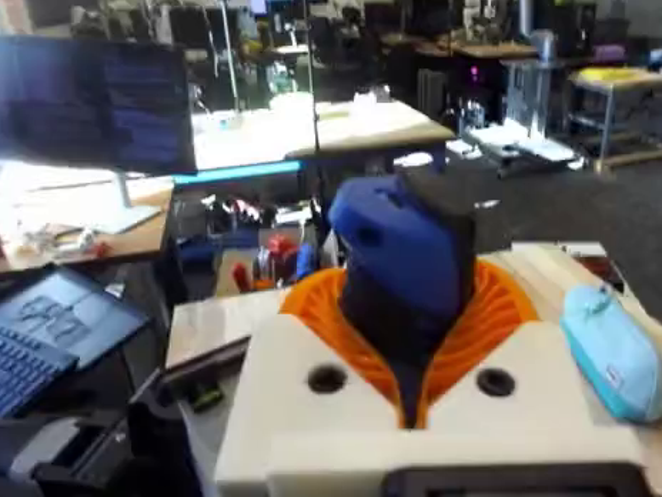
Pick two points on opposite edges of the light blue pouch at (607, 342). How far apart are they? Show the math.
Real span: about 22.6 cm
Edge pixels: (572, 289), (660, 419)
Span in pixels = sqrt((660 - 572)^2 + (419 - 289)^2) = 157 px
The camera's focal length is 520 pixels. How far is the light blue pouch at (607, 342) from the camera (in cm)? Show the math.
Depth = focal length * real span / span in pixels = 520 * 22.6 / 157 = 74.9 cm
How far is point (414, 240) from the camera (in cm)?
14.6
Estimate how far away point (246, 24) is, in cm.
366.1
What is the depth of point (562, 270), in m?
1.044
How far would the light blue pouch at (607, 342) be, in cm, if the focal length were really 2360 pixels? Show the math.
Depth = focal length * real span / span in pixels = 2360 * 22.6 / 157 = 339.7 cm
